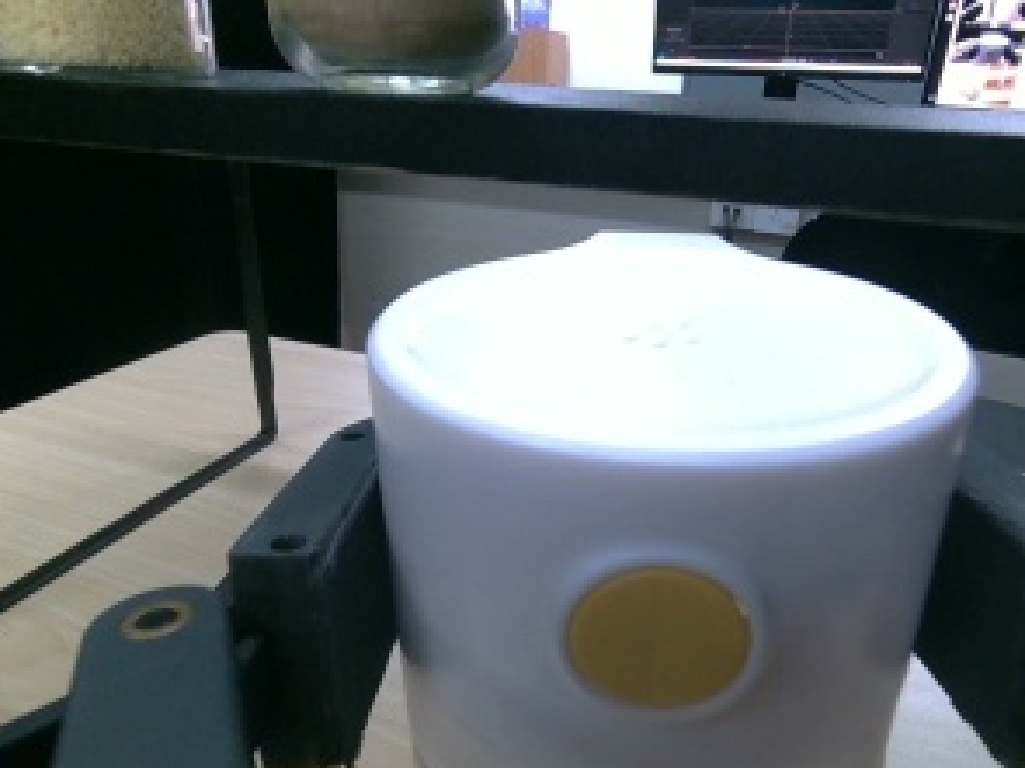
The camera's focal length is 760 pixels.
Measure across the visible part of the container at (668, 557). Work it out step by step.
Real size ~ 5.2 cm
Opposite edges: (390, 533), (939, 533)
Size in the image = 939 - 390 = 549 px
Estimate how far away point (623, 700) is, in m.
0.065
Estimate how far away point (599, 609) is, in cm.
6.1
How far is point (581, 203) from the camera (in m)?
1.561
